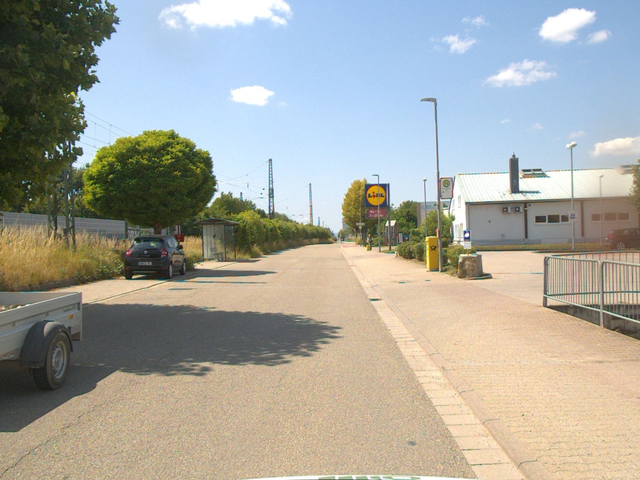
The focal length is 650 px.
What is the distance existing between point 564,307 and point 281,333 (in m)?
6.40

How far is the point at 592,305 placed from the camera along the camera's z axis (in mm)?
12465

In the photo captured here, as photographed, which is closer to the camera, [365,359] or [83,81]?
[365,359]

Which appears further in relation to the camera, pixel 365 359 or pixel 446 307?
pixel 446 307

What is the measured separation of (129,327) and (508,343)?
6.19 m

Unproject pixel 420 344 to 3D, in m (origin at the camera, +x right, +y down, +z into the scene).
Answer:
(1.42, 1.40, 9.08)

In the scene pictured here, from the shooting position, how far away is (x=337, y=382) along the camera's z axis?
22.2 feet

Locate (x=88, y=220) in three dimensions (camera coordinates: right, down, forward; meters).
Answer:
(-25.01, -2.01, 70.41)

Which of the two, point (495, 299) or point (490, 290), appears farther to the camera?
point (490, 290)

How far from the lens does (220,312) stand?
42.3ft

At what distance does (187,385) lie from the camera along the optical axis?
6786 mm

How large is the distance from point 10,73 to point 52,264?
1028 centimetres

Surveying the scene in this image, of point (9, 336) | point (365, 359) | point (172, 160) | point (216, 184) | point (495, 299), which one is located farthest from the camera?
point (216, 184)

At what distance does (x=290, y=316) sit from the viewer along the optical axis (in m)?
12.3

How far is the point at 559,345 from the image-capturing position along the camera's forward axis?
860 cm

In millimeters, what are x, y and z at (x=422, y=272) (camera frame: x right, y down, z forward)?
(3826, 1160, 23959)

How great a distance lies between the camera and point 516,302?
13393mm

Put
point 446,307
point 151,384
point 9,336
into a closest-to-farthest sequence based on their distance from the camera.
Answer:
point 9,336, point 151,384, point 446,307

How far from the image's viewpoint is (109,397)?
246 inches

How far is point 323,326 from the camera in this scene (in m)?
10.9

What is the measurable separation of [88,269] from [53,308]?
636 inches

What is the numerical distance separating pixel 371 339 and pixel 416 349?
966 mm

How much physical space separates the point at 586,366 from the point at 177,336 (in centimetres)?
592
